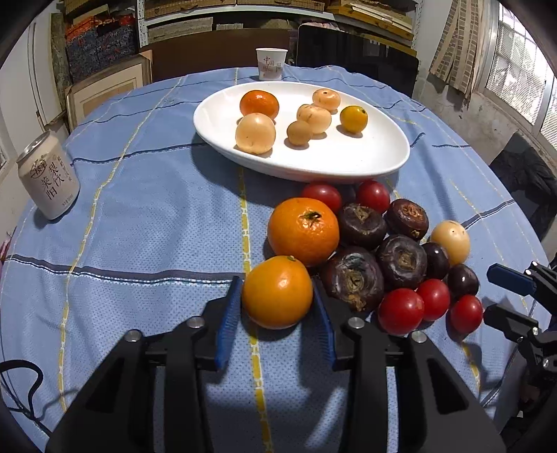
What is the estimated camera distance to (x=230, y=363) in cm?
10.1

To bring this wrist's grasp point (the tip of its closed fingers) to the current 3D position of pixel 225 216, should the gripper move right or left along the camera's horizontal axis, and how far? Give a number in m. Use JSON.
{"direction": "left", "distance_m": 0.038}

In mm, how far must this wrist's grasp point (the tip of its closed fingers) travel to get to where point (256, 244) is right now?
35

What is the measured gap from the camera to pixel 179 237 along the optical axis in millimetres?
148

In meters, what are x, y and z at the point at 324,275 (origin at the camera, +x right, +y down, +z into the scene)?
(0.028, 0.027, 0.120)

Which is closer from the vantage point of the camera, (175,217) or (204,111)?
(175,217)

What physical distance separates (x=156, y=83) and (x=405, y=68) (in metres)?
1.635

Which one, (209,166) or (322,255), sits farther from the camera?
(209,166)

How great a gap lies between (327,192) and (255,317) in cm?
10.0

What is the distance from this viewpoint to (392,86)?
115.0 centimetres

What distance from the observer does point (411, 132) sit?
28.6 cm

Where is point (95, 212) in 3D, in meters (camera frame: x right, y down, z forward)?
(-0.178, -0.018, 0.156)

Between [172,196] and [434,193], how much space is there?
11.19 inches

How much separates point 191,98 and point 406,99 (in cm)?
56.3

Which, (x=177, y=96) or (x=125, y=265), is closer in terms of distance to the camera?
(x=125, y=265)

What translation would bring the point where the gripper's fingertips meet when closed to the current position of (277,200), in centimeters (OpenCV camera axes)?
(0.2, -6.0, 4.8)

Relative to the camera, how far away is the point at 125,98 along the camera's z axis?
0.372m

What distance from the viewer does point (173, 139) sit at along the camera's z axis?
0.234m

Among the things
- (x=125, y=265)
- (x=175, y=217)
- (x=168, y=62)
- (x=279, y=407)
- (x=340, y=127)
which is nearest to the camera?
(x=279, y=407)

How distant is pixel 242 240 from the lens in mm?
152

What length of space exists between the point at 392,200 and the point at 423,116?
15.43 inches

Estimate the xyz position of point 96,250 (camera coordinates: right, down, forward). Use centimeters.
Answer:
(-15.1, 1.7, 13.3)

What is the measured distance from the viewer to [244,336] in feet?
0.365

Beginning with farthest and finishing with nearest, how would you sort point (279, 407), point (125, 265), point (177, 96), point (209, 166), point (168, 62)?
1. point (168, 62)
2. point (177, 96)
3. point (209, 166)
4. point (125, 265)
5. point (279, 407)

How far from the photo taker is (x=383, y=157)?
0.213 meters

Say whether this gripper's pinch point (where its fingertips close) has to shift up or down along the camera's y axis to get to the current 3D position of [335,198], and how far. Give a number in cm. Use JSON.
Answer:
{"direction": "up", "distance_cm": 5.7}

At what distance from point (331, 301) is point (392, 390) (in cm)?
7.8
